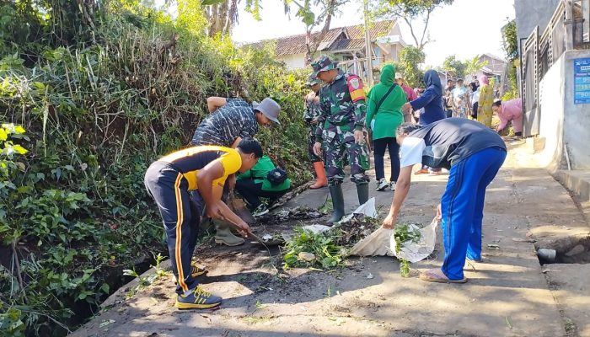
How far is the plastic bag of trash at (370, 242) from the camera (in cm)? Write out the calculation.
Opposite edges: (352, 255), (392, 229)
True size ≈ 40.8 cm
Apparent size = √((392 − 352)² + (255 − 229)²) = 48 px
Focal length ≈ 460 px
Distance = focal length × true size / apparent size = 460 × 40.8 / 48 = 391.0 cm
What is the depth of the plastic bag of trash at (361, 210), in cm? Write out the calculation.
Opposite edges: (339, 221), (377, 216)
True size ≈ 39.7 cm
Apparent size = √((377 − 339)² + (221 − 216)²) = 38 px
Distance = focal length × true size / apparent size = 460 × 39.7 / 38 = 480.6 cm
